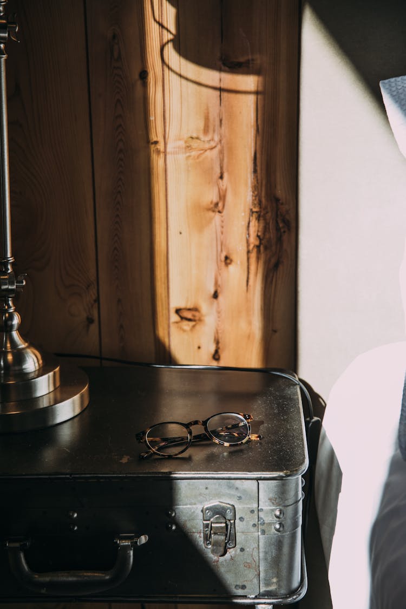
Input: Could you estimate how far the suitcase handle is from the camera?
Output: Approximately 103.8 cm.
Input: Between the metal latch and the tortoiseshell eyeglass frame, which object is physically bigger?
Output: The tortoiseshell eyeglass frame.
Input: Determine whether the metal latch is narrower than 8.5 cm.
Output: Yes.
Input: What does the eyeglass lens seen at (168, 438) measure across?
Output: Approximately 5.0 cm.
